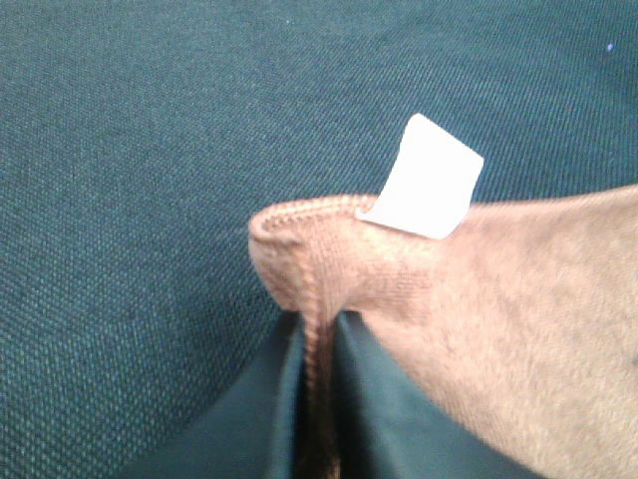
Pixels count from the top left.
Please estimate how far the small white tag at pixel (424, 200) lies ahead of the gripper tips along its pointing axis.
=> 66 millimetres
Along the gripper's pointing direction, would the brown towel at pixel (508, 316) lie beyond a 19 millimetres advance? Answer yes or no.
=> yes
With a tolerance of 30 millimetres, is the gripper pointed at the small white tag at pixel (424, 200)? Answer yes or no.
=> no
